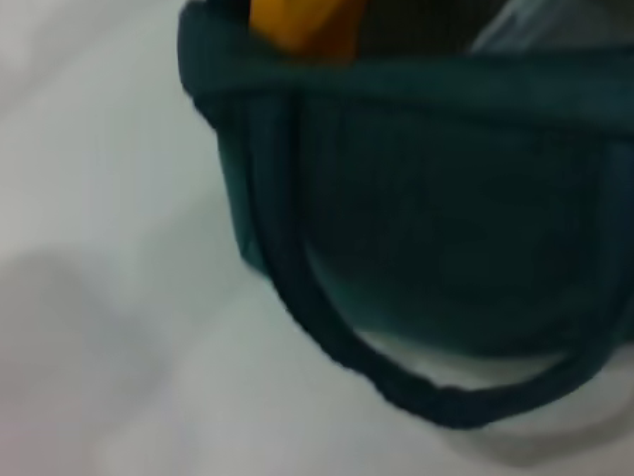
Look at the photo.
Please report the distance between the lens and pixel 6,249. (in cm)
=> The depth is 48.0 centimetres.
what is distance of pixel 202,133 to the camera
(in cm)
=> The camera is 51.8 centimetres from pixel 202,133.
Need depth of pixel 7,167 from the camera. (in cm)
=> 52.1 centimetres or so.
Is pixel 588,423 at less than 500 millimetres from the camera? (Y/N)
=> Y
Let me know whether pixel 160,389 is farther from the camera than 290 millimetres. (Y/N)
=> Y
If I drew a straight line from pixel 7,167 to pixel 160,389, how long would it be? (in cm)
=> About 19.4 centimetres apart.
